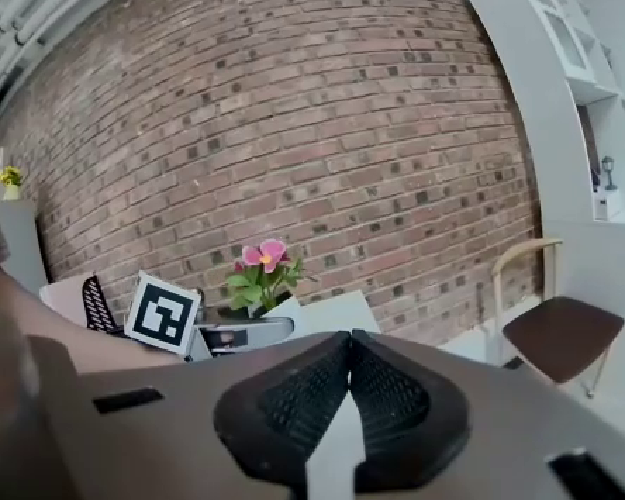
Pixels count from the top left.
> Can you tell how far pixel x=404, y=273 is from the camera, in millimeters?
696
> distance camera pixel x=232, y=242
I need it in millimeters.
695
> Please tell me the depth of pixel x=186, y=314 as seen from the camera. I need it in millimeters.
215
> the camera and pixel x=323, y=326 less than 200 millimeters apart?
No.
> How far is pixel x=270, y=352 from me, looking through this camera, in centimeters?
9.0
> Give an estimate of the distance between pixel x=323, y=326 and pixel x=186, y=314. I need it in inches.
15.5
